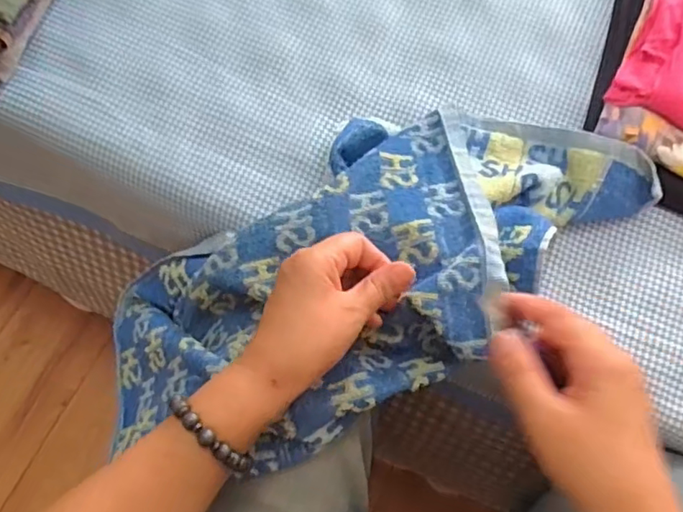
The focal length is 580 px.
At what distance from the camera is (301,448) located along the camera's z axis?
1.248ft

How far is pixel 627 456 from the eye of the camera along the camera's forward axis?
27.4 cm

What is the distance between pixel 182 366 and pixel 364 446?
15.5cm

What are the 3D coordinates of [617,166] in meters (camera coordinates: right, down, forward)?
(0.206, -0.065, 0.446)

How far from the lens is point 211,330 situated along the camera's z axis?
43.6 centimetres

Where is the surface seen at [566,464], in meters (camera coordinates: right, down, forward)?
(0.112, 0.104, 0.284)

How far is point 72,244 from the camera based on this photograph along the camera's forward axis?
615 mm

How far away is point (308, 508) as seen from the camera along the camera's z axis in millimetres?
399

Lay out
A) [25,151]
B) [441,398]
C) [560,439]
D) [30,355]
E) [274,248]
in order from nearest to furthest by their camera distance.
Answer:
[560,439] → [274,248] → [25,151] → [441,398] → [30,355]

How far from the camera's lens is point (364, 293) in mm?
359

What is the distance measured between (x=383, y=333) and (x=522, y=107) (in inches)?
9.42

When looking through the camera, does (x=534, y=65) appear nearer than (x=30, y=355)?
Yes

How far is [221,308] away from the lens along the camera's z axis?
436 mm

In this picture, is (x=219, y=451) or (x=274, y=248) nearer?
(x=219, y=451)

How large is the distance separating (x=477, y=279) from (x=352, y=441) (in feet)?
0.491

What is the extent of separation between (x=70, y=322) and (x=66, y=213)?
38.4 cm

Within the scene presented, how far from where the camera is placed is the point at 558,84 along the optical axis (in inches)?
20.21

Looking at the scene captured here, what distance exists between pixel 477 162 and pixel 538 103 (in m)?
0.092

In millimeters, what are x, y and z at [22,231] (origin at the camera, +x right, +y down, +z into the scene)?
(-353, -24, 631)

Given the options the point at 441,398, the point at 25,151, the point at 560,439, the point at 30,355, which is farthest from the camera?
the point at 30,355

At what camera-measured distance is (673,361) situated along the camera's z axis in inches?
17.56

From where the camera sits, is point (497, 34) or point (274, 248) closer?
point (274, 248)

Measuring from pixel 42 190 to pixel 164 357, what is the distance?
233 millimetres
